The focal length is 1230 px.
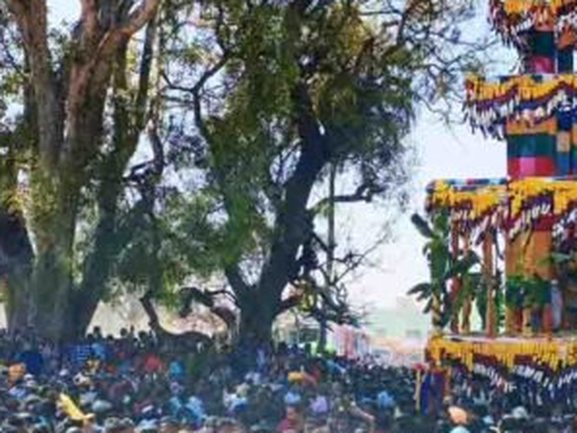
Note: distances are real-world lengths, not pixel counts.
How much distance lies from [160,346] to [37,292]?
250cm

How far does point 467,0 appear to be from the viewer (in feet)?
85.8

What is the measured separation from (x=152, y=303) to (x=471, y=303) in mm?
8966

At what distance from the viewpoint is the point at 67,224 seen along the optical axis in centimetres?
2261

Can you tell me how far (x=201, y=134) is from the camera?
1023 inches

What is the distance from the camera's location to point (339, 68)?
84.5ft

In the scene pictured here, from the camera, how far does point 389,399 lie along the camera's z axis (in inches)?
685

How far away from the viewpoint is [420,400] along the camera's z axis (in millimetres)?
18978

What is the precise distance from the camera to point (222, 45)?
24.8 meters

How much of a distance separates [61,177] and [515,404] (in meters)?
9.34

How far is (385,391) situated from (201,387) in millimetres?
2919

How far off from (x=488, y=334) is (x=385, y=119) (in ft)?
22.1

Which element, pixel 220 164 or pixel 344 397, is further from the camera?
pixel 220 164

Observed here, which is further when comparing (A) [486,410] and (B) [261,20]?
(B) [261,20]

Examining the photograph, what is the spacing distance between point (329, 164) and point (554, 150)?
541 centimetres

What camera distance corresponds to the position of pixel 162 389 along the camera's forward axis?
1681cm

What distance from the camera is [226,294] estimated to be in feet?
89.2

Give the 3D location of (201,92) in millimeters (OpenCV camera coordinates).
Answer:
(-1847, -2620, 25973)

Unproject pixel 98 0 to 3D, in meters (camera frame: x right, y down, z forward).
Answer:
(-3.43, -3.88, 22.18)

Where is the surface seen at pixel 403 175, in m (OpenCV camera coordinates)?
(2.51, -0.89, 27.04)

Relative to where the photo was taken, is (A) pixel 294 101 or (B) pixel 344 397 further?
(A) pixel 294 101
